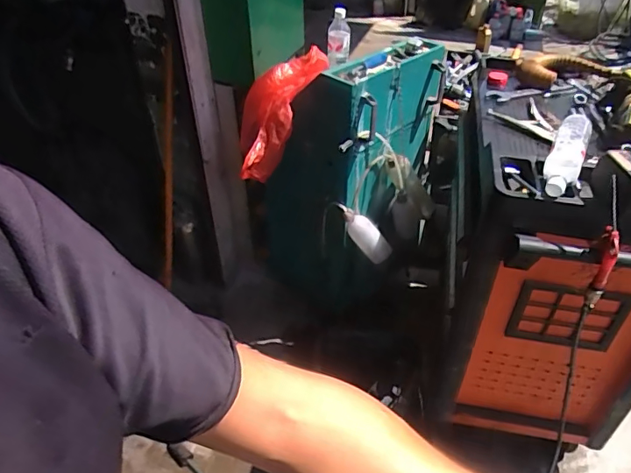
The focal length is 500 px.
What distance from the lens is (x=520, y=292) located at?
3.533 feet

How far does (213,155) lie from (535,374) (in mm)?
1226

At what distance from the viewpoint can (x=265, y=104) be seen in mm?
1489

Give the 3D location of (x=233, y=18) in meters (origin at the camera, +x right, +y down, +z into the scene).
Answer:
(-0.236, -0.639, 1.495)

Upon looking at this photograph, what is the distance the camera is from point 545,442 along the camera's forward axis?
1.37 meters

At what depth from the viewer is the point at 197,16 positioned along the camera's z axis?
1540 mm

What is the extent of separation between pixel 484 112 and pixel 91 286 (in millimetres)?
1128

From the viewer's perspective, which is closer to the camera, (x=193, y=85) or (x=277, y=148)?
(x=277, y=148)

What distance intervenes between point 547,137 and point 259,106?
82.6 centimetres

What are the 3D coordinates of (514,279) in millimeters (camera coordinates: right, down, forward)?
(431, 94, 1048)

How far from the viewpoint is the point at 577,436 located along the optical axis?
4.324ft

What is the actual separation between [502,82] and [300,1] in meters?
1.06

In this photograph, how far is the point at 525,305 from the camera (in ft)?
3.58

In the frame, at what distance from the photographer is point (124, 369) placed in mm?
271

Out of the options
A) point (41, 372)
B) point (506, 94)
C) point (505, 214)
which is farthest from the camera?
point (506, 94)

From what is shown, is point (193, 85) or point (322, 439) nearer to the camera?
point (322, 439)

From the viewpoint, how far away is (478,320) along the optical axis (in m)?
1.14

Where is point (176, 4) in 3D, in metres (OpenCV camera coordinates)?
(-0.393, -0.664, 1.478)

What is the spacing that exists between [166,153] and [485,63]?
1.17m

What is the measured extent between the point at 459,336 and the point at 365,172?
1.928 ft

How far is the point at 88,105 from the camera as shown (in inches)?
74.23

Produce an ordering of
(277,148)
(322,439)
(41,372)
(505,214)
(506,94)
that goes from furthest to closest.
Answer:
(277,148) → (506,94) → (505,214) → (322,439) → (41,372)

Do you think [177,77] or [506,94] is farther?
[177,77]
